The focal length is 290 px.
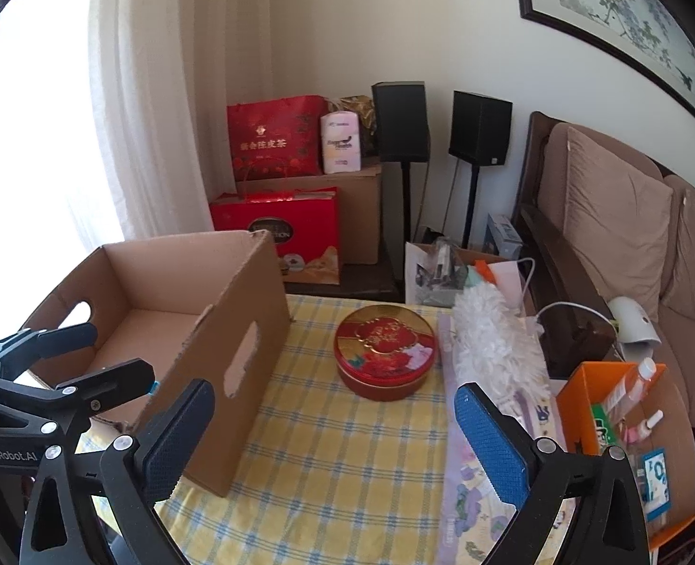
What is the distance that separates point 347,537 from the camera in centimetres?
17.7

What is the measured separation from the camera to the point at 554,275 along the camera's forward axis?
0.544 metres

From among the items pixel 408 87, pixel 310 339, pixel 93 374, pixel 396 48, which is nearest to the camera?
pixel 93 374

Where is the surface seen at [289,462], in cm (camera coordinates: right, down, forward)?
(-5.5, 17.3, 23.9)

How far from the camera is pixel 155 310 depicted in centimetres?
42.4

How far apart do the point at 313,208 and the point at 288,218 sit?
0.219ft

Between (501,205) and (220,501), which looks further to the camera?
(501,205)

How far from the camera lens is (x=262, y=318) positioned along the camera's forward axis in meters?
0.292

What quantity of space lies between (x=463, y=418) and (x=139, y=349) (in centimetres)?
44.5

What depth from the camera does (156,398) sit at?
139mm

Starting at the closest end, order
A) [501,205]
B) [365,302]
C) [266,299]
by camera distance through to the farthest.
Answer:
[266,299] → [365,302] → [501,205]

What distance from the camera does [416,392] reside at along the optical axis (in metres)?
0.302

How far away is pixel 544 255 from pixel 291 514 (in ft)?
2.435

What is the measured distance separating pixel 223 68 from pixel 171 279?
0.550m

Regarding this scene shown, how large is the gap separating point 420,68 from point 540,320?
33.74 inches

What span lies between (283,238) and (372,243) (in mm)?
245

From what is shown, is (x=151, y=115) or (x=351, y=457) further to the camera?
(x=151, y=115)

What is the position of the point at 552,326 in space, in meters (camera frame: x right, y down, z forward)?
(0.436, 0.087, 0.502)

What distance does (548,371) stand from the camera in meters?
0.483

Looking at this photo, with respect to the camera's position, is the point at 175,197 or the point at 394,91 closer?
the point at 175,197

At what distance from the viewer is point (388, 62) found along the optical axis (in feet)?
2.566

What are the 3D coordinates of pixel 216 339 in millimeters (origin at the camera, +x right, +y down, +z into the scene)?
(-101, 43, 207)

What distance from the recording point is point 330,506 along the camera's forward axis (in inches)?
7.95
